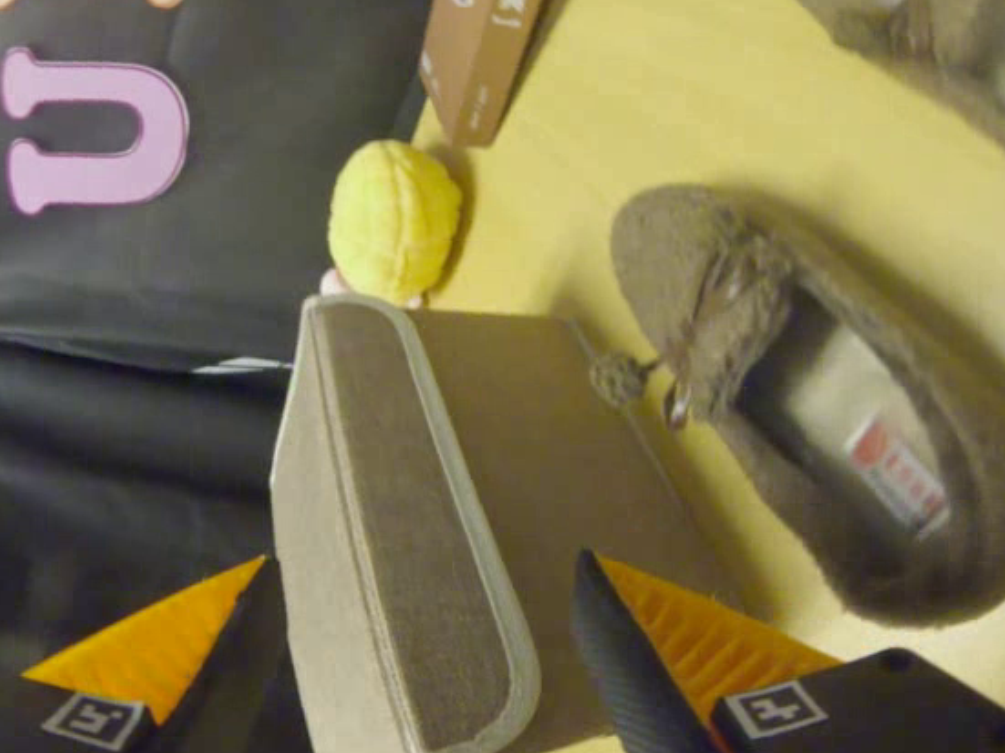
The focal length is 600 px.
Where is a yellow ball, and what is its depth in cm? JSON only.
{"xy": [393, 219], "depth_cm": 52.9}
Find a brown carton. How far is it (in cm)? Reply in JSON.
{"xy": [493, 4], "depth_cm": 40.2}
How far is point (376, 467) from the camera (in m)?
0.223
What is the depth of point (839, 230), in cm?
21.1
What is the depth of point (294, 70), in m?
0.811
